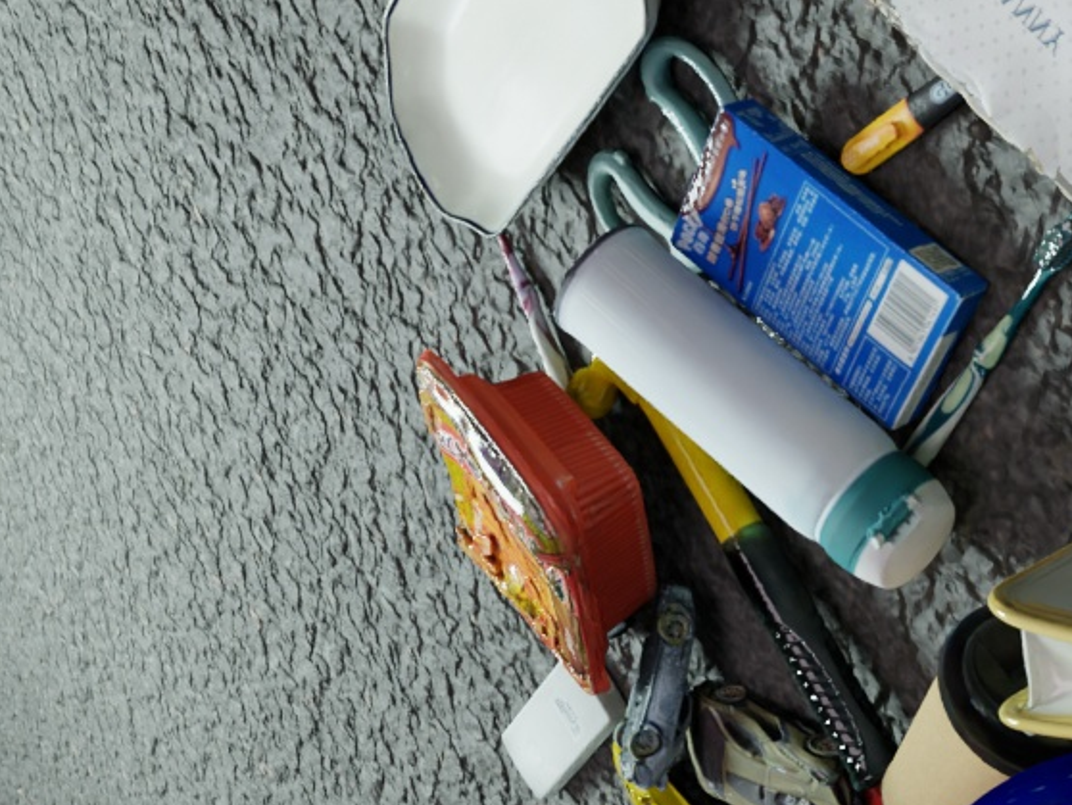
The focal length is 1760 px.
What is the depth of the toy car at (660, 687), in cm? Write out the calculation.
Edge pixels: (666, 586), (646, 789)
True span parallel to the image plane ≈ 11.9 cm
Span in the image = √((666 - 646)² + (789 - 586)²) = 204 px
Depth = focal length × true span / span in the image = 1760 × 11.9 / 204 = 102.7 cm
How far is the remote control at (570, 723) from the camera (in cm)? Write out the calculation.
Edge pixels: (616, 689), (532, 793)
True span parallel to the image plane ≈ 9.0 cm
Span in the image = √((616 - 532)² + (793 - 689)²) = 134 px
Depth = focal length × true span / span in the image = 1760 × 9.0 / 134 = 118.2 cm
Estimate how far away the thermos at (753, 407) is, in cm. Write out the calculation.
Edge pixels: (578, 260), (933, 559)
True span parallel to the image plane ≈ 22.9 cm
Span in the image = √((933 - 578)² + (559 - 260)²) = 464 px
Depth = focal length × true span / span in the image = 1760 × 22.9 / 464 = 86.9 cm
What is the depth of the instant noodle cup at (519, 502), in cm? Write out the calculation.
Edge pixels: (423, 351), (638, 612)
True span parallel to the image plane ≈ 19.6 cm
Span in the image = √((638 - 423)² + (612 - 351)²) = 338 px
Depth = focal length × true span / span in the image = 1760 × 19.6 / 338 = 102.1 cm
